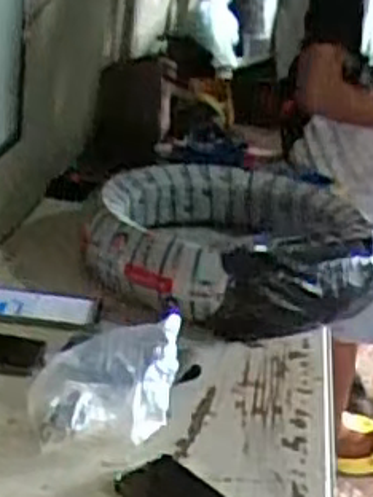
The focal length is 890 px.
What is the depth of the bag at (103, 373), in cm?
100.3
